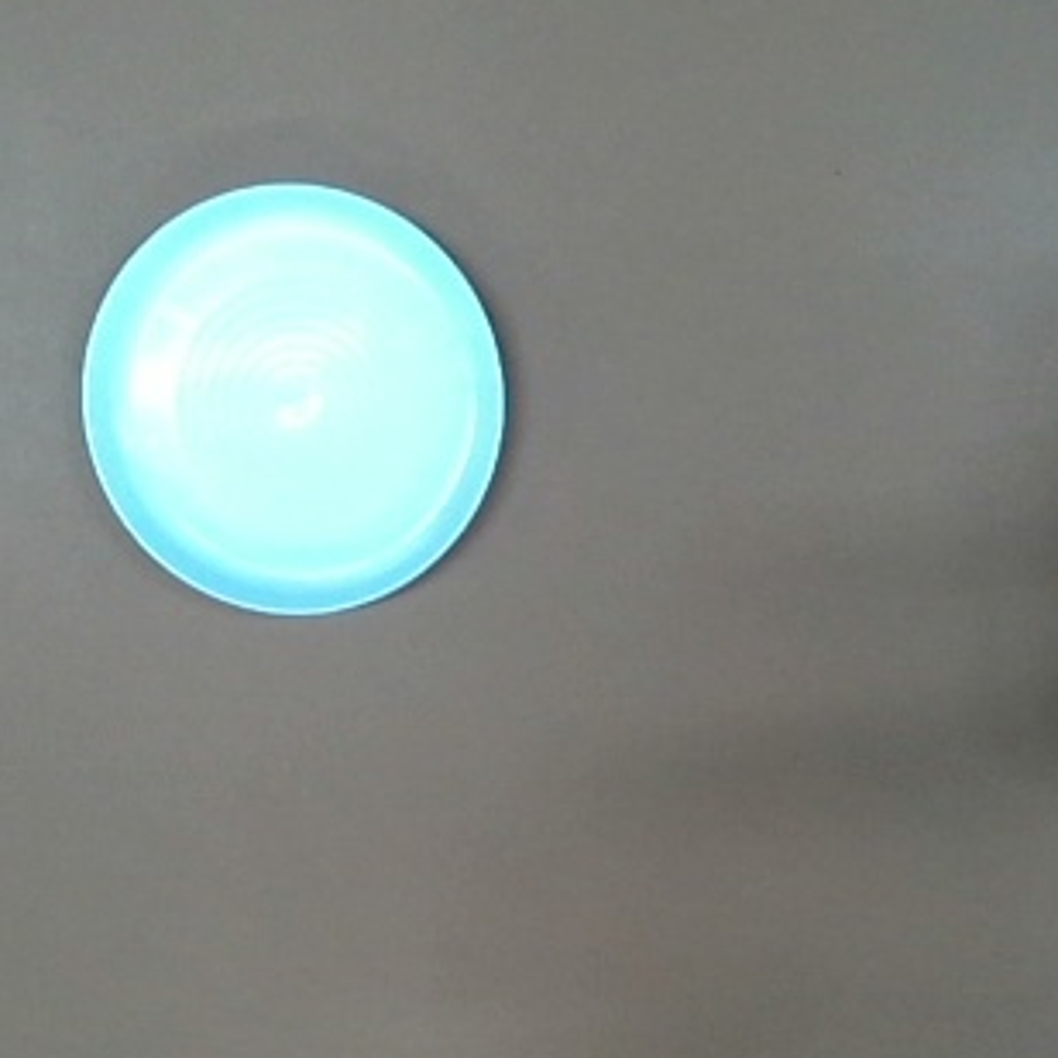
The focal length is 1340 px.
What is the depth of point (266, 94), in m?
0.575
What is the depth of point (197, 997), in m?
0.654
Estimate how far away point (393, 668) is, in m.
0.622
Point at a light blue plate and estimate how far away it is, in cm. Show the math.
Location: (293, 369)
Edge pixels: (293, 187), (293, 613)
Apparent size = 613 - 187 = 426 px
Physical size: about 18.4 cm
Distance = focal length * physical size / apparent size = 1340 * 18.4 / 426 = 57.9 cm
